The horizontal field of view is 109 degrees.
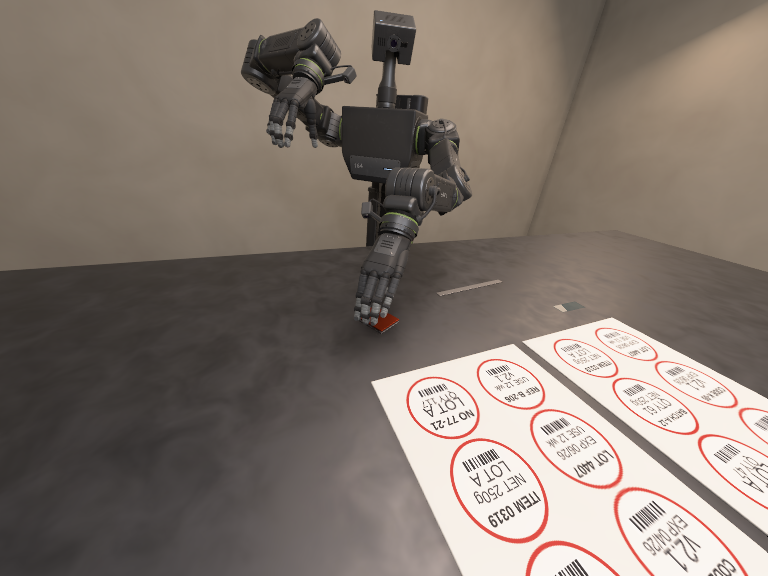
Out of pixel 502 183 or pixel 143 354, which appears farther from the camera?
pixel 502 183

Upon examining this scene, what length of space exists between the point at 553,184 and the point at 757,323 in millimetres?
2363

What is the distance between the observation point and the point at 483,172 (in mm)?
2326

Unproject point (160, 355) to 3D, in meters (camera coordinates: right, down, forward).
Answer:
(-0.314, 0.095, 0.382)

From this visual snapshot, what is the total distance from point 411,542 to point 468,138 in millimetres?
2435

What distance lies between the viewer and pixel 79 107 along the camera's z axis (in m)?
1.288

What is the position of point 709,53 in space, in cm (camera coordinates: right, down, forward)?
(193.7, -139.5, 162.0)

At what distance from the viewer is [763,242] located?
152.4cm

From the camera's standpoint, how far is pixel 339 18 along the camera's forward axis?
4.925 feet

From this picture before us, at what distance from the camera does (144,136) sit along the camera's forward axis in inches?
55.87

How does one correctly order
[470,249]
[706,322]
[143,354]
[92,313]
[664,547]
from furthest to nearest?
[470,249], [706,322], [92,313], [143,354], [664,547]

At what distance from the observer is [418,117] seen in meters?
0.882

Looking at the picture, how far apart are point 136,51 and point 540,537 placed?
6.968ft

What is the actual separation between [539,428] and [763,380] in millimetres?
439

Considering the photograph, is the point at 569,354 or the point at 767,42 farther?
the point at 767,42

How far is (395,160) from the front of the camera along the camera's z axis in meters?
0.933

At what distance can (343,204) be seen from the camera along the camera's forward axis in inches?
78.27

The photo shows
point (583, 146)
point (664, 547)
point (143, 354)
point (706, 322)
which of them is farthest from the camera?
point (583, 146)

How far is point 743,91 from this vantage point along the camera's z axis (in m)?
1.525

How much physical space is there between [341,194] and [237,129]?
703 millimetres

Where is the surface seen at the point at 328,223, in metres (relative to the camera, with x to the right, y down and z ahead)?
(-0.410, -0.476, 2.010)

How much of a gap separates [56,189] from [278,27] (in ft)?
4.623

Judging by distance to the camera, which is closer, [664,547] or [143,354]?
[664,547]
